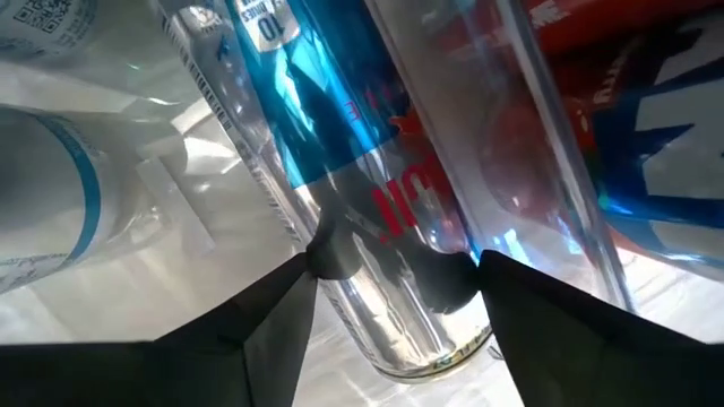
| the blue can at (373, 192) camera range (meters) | 0.088 |
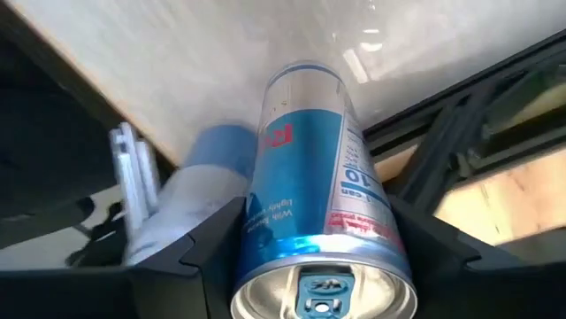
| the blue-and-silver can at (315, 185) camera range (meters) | 0.076 |
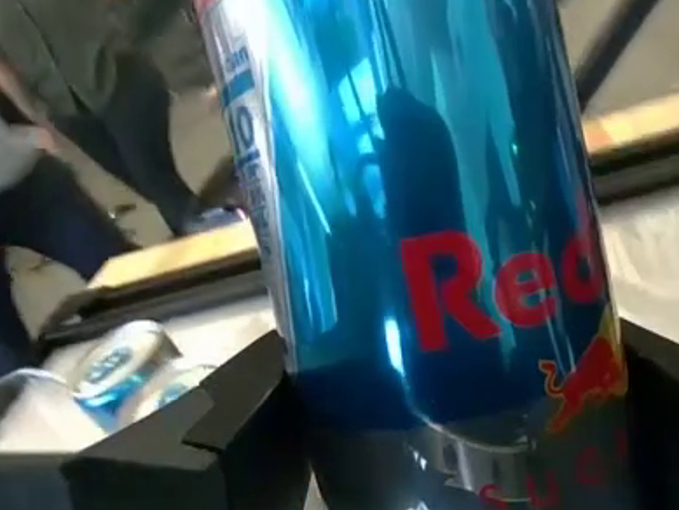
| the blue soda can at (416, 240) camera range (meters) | 0.069 |
